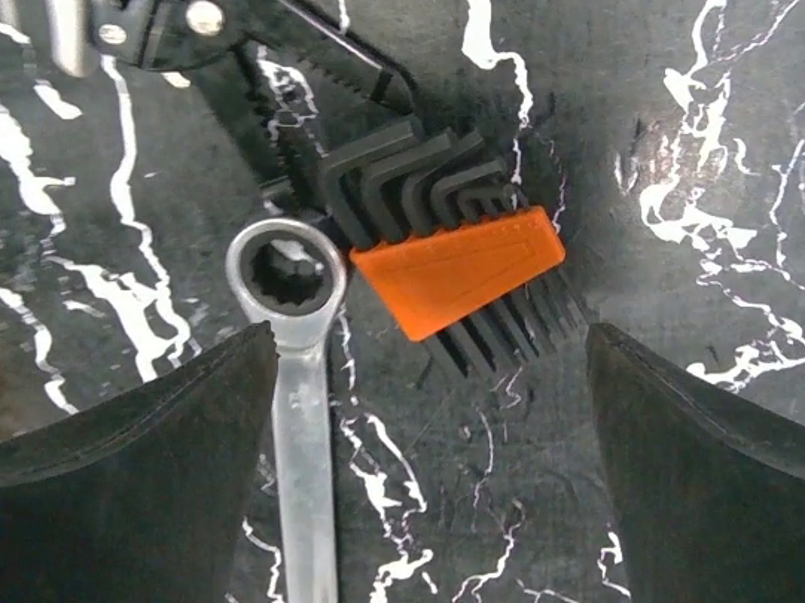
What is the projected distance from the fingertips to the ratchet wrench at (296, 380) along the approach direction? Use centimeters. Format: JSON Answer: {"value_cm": 0.9}
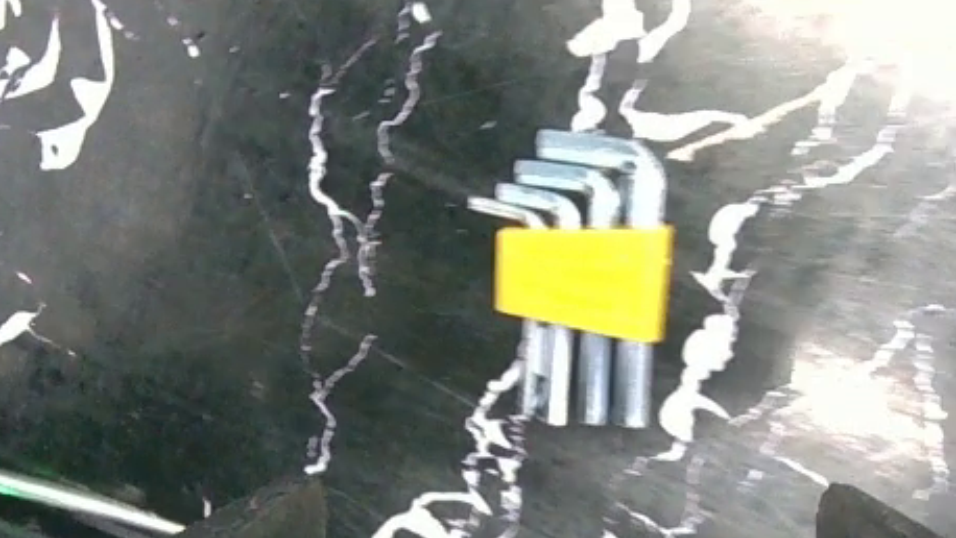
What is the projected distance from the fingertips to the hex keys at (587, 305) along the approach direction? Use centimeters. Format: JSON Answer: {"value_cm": 5.0}
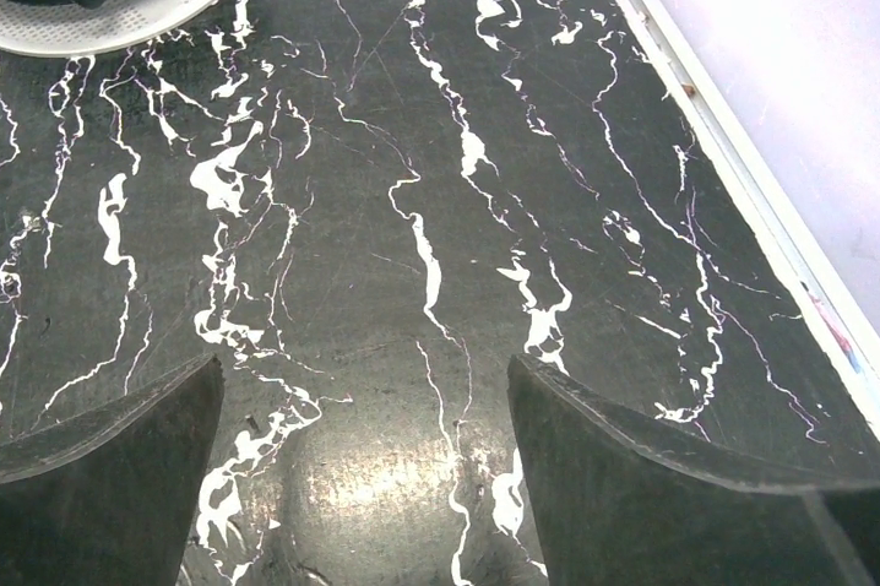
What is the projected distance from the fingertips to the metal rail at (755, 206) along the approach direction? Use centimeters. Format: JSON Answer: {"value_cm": 10.3}
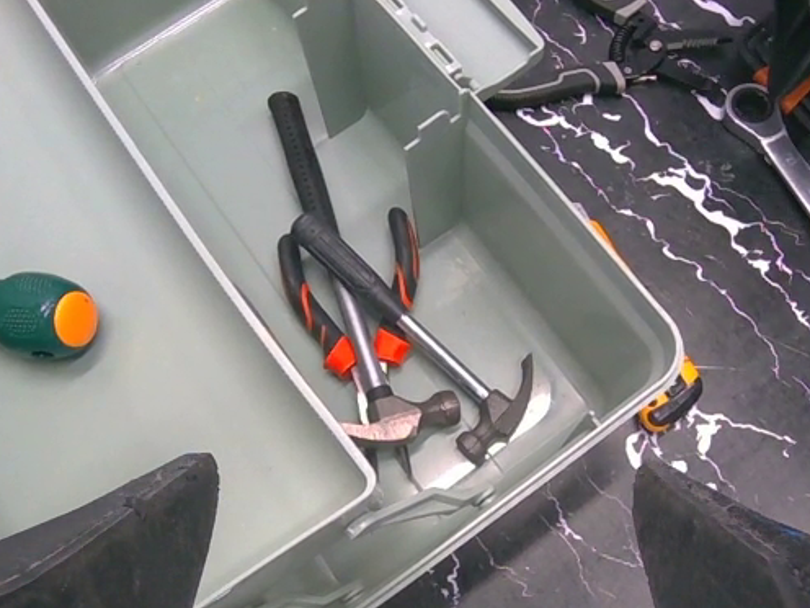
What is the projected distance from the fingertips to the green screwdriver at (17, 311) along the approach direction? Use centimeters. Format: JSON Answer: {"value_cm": 11.3}
